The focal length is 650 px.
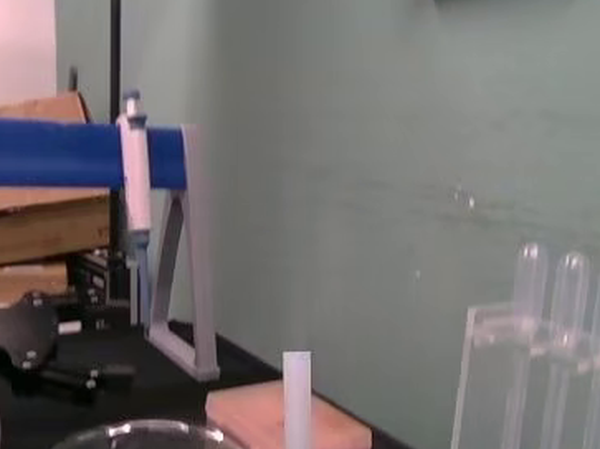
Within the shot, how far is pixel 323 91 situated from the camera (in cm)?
111.0

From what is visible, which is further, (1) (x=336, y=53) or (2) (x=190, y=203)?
(1) (x=336, y=53)

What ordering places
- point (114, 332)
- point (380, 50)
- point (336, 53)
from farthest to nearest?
1. point (336, 53)
2. point (380, 50)
3. point (114, 332)

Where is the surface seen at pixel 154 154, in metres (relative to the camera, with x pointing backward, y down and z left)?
(-0.699, -0.075, 0.157)

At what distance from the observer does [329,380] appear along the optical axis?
3.672 feet

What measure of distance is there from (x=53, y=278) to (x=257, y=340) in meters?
0.737

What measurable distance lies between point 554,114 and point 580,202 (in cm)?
10.4

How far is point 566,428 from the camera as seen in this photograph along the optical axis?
2.290 feet

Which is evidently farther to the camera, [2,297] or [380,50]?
[2,297]

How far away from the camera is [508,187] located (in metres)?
0.808

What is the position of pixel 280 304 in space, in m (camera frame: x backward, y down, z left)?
(-1.242, 0.154, 0.039)

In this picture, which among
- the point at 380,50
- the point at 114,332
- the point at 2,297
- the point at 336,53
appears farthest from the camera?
the point at 2,297

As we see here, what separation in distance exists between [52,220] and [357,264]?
3.654 feet

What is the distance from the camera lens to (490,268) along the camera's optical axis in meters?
0.834

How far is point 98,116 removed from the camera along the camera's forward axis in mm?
2144

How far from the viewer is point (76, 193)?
71.38 inches

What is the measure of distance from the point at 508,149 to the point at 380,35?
0.963 feet

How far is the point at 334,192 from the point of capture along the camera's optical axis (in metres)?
1.092

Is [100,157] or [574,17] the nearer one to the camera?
[100,157]

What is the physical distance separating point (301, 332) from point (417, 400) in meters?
0.299

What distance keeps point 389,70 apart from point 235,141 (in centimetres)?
47.0

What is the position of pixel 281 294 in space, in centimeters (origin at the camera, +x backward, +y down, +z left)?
(-123.5, 13.4, 3.6)

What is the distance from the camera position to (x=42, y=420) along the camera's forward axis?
1.869 ft
